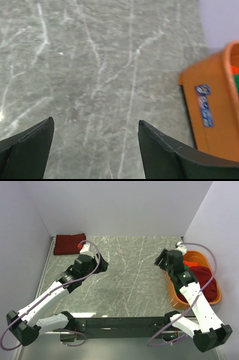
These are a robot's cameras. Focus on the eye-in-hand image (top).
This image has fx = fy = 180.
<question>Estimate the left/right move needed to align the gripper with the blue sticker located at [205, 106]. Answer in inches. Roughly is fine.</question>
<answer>Right: 11 inches.</answer>
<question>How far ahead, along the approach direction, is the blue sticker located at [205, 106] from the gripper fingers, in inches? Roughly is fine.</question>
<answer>~9 inches.</answer>
